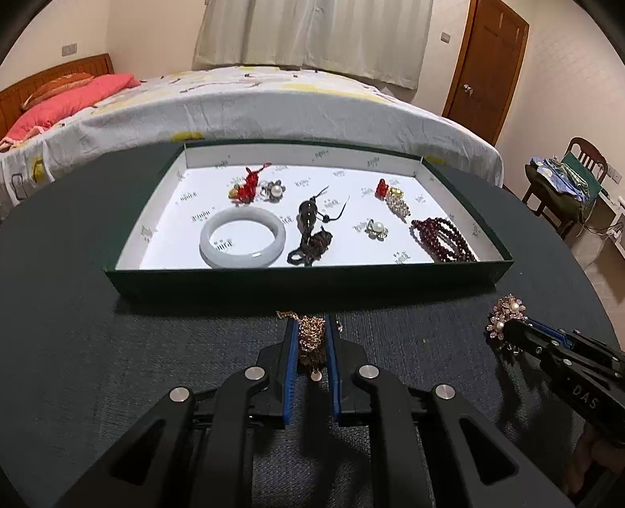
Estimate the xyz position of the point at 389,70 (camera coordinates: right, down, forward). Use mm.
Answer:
(581, -1390, 1426)

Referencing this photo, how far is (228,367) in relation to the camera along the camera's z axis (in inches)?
4.87

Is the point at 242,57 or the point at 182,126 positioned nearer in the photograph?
the point at 182,126

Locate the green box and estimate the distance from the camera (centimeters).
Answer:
(309, 281), 14.4 centimeters

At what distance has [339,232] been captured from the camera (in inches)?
8.59

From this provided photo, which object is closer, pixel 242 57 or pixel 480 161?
pixel 480 161

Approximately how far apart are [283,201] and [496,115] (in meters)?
2.721

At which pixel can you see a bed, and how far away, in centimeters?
(244, 105), 42.7 centimeters

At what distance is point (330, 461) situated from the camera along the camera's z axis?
0.093 m

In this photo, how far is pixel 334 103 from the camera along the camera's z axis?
17.54 inches

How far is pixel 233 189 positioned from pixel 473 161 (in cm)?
62.7

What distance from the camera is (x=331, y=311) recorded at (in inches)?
6.30

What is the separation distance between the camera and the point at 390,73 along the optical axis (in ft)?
4.742

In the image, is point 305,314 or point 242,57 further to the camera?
point 242,57

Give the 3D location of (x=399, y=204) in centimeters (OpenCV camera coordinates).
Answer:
(9.6, -5.5, 25.8)

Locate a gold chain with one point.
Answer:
(311, 336)

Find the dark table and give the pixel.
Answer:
(107,356)

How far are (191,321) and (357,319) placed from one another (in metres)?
0.109

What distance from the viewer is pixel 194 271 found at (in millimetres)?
123

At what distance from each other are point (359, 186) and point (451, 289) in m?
0.163

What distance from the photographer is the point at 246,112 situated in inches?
17.07
